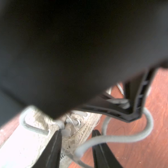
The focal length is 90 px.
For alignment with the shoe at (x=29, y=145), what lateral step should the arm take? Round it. The left/right displacement of the shoe at (x=29, y=145) relative to the tool tip is 6 cm left.
